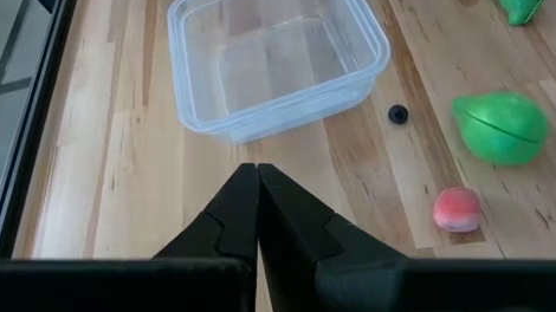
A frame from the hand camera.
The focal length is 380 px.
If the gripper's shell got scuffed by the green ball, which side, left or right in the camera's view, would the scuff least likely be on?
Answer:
left
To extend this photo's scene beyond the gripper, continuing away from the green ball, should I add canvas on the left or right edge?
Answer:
left
